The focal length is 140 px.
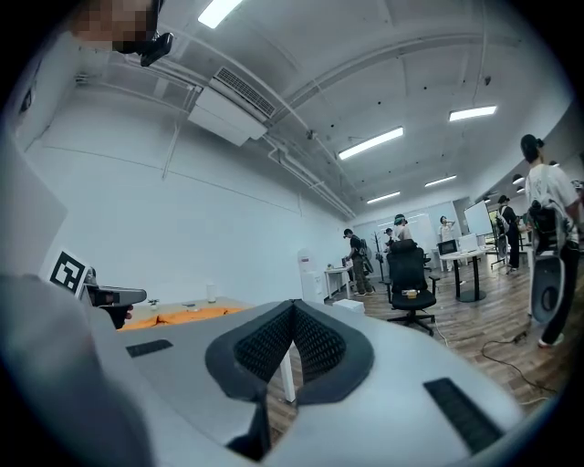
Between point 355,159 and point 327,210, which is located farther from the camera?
point 327,210

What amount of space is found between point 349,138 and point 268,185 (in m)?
2.182

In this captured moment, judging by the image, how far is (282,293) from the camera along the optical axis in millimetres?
2118

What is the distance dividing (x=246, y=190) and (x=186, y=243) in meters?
1.201

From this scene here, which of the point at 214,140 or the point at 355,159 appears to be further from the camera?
the point at 355,159

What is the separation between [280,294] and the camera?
2.084 meters

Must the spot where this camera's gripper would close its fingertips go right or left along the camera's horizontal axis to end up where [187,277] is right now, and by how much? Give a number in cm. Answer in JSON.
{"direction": "left", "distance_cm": 104.1}

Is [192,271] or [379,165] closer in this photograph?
[192,271]

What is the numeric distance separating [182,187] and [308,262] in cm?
230.1

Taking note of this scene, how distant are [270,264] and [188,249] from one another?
1175 millimetres

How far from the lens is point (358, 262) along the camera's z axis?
3.145m

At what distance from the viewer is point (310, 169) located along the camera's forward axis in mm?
3272

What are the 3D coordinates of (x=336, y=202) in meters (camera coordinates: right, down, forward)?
(1.323, -0.926, 4.026)

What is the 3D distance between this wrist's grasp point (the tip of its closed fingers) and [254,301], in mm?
1867

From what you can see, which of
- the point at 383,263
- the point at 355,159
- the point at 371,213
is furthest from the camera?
the point at 371,213

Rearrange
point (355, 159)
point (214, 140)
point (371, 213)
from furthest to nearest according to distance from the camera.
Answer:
point (371, 213)
point (355, 159)
point (214, 140)

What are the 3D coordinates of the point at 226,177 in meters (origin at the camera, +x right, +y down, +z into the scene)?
(-0.940, -0.789, 1.789)

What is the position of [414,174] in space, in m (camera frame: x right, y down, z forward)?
(4.406, -2.092, 3.801)

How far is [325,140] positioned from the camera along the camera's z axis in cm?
276.5

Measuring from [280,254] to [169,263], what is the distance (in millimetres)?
1610

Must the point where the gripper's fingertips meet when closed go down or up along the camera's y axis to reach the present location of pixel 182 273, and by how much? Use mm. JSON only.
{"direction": "down", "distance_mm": 349}

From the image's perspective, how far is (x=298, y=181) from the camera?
11.471 ft

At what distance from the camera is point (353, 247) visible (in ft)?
10.343

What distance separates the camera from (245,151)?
2.198 metres

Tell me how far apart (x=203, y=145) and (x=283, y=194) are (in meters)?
1.675

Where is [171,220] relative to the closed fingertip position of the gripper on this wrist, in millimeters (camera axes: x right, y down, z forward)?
(-1223, -178, 1026)

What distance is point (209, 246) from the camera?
1.416 metres
